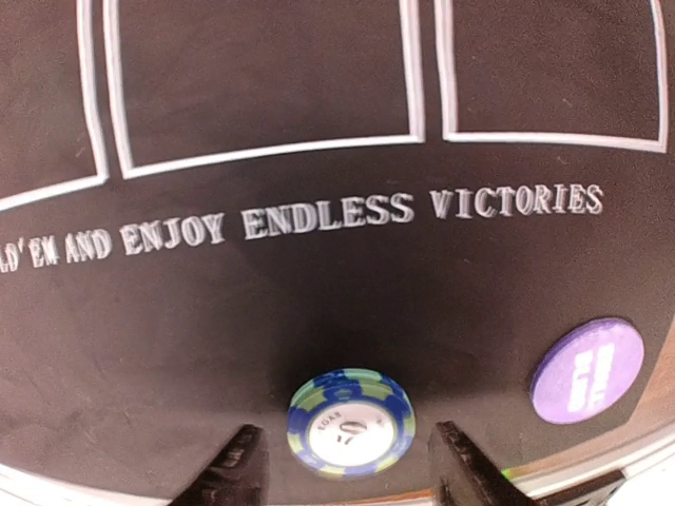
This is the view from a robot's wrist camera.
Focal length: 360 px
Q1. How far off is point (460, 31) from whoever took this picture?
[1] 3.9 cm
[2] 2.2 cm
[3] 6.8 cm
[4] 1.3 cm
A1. 3

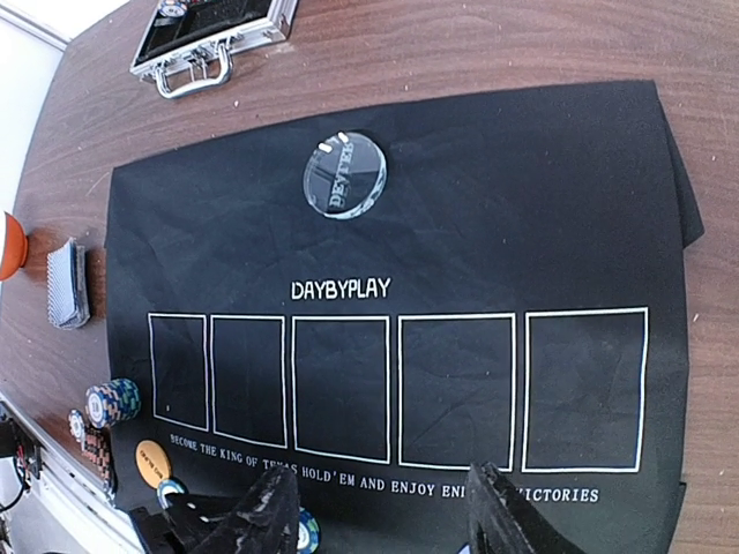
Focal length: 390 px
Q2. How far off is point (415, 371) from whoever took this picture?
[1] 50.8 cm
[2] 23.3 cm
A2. 2

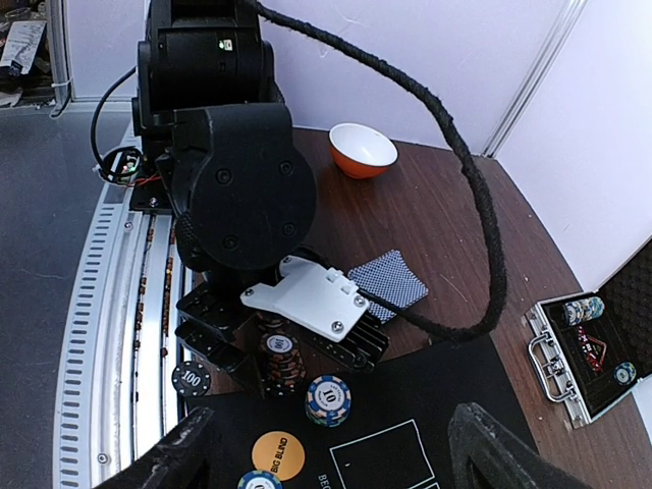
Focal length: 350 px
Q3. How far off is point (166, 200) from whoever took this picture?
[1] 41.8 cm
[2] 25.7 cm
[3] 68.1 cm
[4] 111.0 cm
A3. 1

